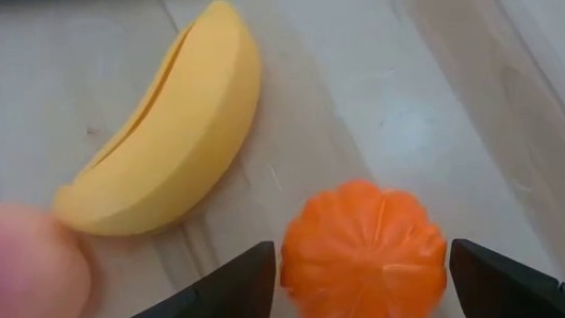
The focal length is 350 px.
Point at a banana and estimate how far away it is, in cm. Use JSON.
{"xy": [155, 169], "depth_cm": 10.5}
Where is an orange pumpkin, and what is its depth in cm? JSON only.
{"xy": [364, 271], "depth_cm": 8.8}
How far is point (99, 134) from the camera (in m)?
0.140
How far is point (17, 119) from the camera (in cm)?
14.2
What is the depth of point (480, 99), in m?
0.134
